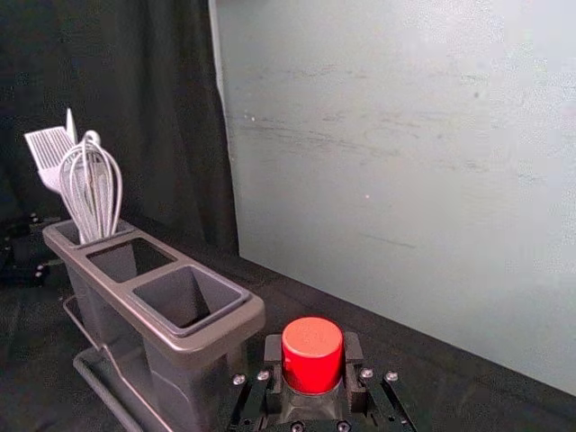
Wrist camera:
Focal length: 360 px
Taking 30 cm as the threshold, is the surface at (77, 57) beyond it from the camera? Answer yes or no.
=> yes
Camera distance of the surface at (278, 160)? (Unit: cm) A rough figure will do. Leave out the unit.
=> 87
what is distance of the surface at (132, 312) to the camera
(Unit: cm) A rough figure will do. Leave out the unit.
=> 20
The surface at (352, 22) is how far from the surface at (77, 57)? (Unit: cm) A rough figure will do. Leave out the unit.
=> 57
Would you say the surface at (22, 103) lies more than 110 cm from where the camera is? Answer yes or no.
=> no
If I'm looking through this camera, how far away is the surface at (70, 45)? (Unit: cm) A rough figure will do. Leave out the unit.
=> 72
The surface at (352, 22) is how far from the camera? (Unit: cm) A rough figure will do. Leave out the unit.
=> 65
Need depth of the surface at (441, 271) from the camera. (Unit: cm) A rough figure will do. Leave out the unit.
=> 69
